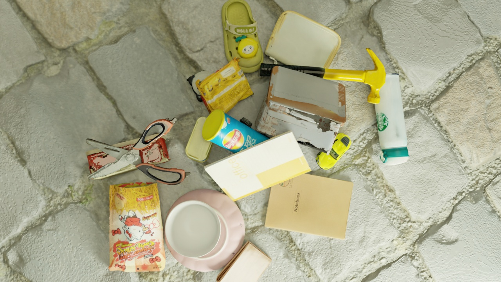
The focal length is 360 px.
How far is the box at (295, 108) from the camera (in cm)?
81.7
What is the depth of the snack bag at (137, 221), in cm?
82.3
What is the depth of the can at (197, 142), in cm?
83.5
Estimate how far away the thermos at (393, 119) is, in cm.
90.0
